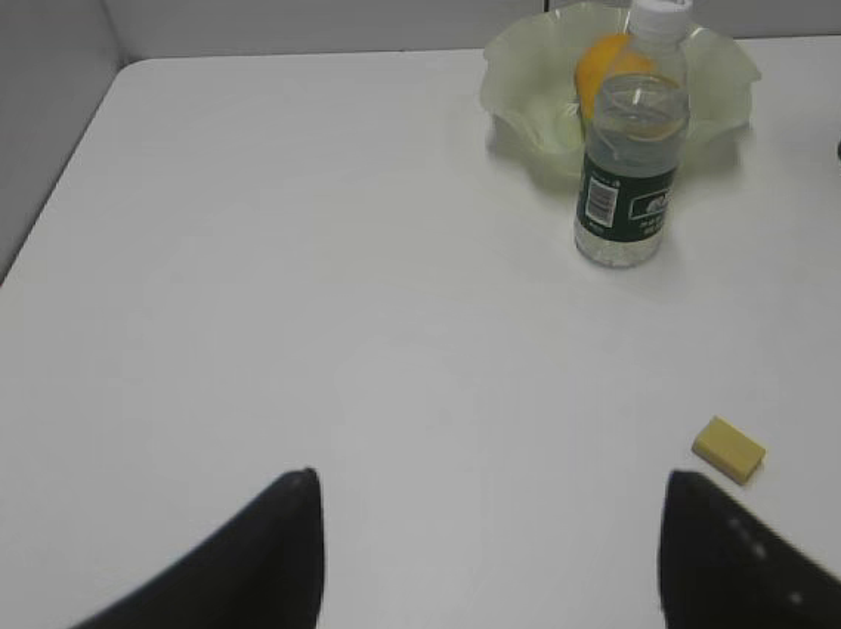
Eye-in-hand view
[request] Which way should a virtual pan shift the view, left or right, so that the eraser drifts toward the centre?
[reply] Right
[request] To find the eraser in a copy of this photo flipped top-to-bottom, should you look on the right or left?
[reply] Right
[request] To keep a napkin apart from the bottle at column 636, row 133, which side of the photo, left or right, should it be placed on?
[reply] Left
